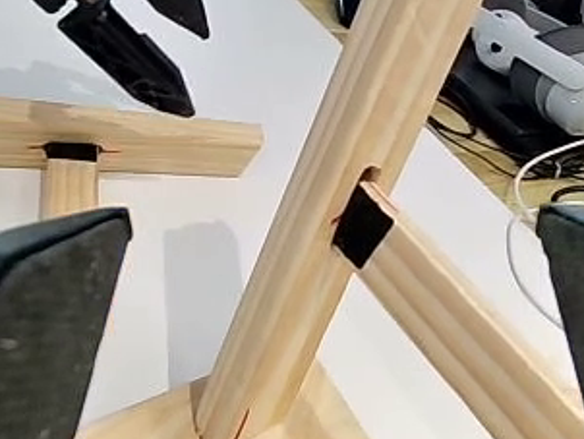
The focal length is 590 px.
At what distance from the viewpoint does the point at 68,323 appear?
3.32 inches

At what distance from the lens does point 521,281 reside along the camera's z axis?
1.412 feet

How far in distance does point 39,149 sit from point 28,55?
11.4cm

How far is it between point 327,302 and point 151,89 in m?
0.168

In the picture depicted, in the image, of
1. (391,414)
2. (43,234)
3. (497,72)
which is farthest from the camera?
(497,72)

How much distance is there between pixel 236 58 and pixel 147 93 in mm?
207

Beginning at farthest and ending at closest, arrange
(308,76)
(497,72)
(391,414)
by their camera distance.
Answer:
(497,72)
(308,76)
(391,414)

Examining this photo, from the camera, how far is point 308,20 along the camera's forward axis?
64.2 cm

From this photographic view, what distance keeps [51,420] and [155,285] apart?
0.761ft

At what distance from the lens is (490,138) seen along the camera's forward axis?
2.016ft

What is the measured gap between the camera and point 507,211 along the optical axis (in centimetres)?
50.0

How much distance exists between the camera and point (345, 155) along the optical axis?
7.33 inches

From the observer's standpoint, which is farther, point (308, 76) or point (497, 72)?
point (497, 72)

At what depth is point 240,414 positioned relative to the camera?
22.6cm

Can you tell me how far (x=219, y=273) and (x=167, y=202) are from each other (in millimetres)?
59

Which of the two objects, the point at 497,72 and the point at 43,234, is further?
the point at 497,72

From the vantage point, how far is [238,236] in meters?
0.357

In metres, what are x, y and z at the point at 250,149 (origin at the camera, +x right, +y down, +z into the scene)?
(-0.027, -0.046, 0.384)

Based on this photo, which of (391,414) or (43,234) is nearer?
(43,234)

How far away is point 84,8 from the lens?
27.4cm

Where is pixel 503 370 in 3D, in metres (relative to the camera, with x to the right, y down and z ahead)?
(0.059, 0.042, 0.163)

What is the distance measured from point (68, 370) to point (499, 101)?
635 millimetres

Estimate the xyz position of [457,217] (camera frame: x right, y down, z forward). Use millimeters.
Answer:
(134, -2, 465)
